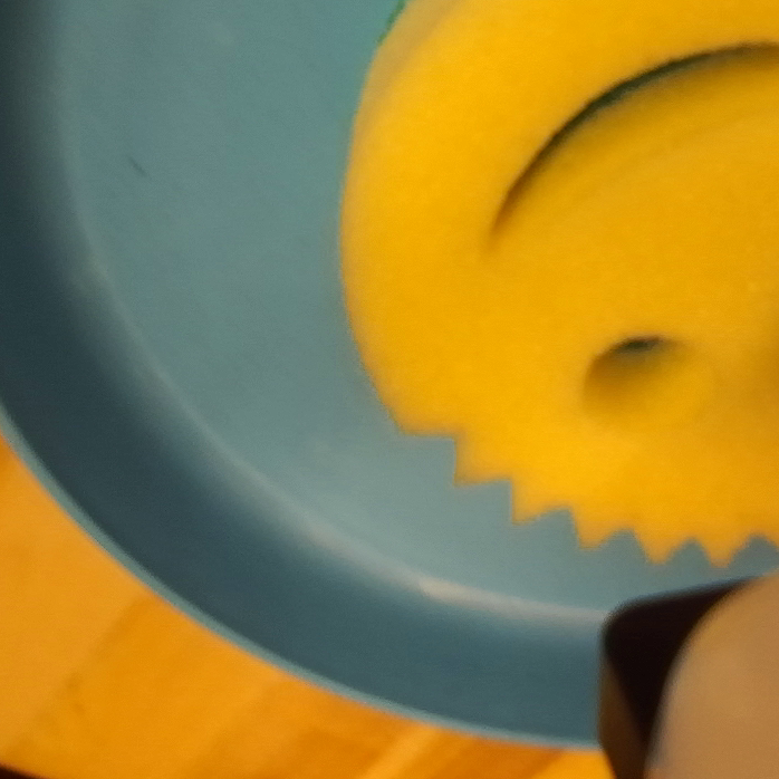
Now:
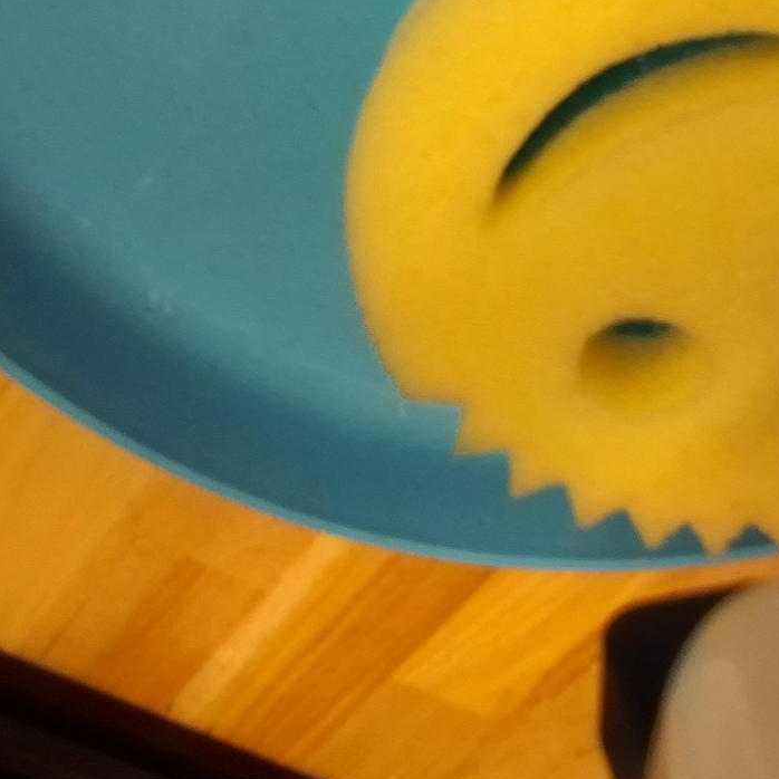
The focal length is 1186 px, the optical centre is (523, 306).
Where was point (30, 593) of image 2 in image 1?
[164, 761]
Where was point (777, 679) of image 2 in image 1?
on the gripper
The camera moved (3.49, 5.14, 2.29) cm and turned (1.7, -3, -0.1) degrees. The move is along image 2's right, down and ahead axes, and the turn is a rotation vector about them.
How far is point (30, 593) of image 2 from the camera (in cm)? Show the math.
Match in image 1: (164, 761)
Lens distortion: small
Corrected for the turn = (164, 761) rotated by (-1.7, 3, 0.1) degrees = (226, 794)
Disparity in y = 794 - 593 = 201 px
Pixels from centre = 794 - 306 = 488 px
Depth = (focal length * move down - pixels from centre * move ahead) / disparity = (1186 * 5.14 - 488 * 2.29) / 201 = (6096.04 - 1117.52) / 201 = 4978.52 / 201 = 24.8 cm
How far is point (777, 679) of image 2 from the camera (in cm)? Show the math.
Match in image 1: it moves with the camera, so can't triangulate
Depth by eye: about 7.1 cm
